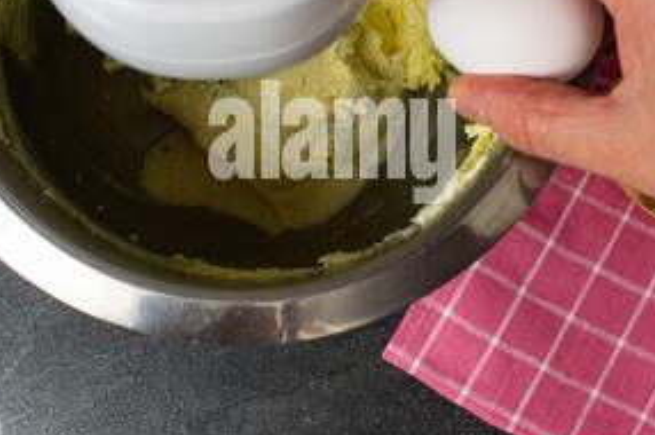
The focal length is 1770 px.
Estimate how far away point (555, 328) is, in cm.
74.7
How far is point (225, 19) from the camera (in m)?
0.520
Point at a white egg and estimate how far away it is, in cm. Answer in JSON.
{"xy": [516, 17], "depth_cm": 55.9}
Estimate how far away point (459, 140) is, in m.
0.666
